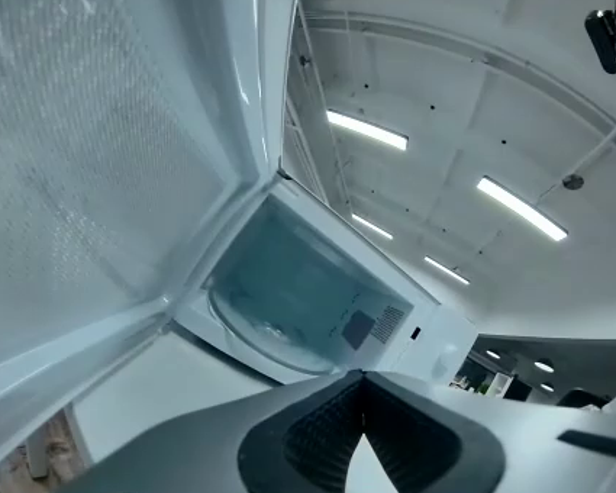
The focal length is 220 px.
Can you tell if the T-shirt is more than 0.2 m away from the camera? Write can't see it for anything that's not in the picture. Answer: can't see it
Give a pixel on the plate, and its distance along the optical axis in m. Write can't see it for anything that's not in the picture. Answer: (260, 324), 0.39 m
